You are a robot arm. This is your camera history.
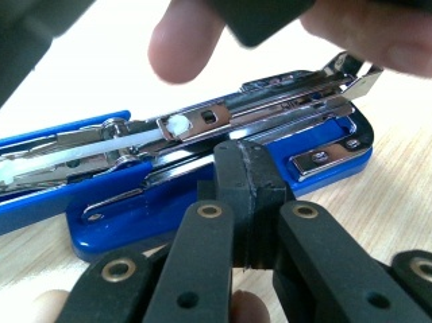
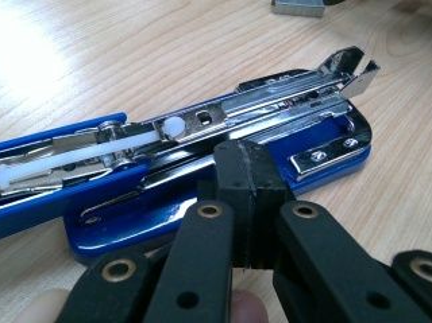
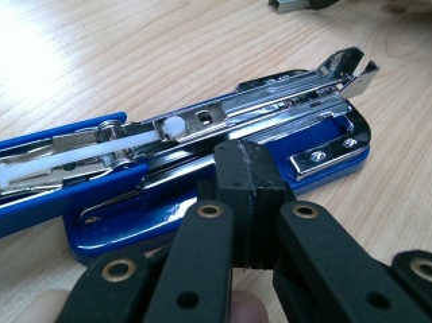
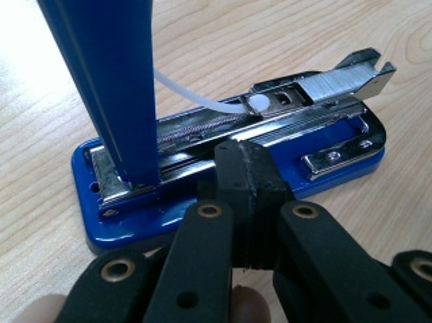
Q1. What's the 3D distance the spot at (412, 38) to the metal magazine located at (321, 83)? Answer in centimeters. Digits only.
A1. 14.7

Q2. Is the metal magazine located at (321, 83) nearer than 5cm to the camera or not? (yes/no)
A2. No

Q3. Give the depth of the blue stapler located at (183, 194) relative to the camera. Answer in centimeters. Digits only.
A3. 10.4

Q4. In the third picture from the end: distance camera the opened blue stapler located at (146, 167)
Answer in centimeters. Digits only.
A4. 8.9

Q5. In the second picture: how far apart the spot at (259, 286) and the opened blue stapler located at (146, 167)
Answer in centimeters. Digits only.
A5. 5.5

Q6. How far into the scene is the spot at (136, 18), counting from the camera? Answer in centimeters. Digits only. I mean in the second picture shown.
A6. 18.8

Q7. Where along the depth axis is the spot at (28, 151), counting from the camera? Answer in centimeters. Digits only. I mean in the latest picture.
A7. 12.4

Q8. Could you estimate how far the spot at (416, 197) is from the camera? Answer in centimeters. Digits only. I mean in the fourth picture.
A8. 13.2

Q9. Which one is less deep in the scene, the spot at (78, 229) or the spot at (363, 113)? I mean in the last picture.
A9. spot at (78, 229)

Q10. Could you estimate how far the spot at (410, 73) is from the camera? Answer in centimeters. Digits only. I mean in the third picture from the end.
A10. 18.5

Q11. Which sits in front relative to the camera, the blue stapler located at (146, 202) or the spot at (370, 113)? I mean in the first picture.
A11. blue stapler located at (146, 202)

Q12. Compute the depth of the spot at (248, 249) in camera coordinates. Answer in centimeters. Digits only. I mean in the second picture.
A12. 7.9

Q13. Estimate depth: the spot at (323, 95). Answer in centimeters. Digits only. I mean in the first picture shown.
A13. 12.3

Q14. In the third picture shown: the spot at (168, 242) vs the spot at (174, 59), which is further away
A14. spot at (174, 59)

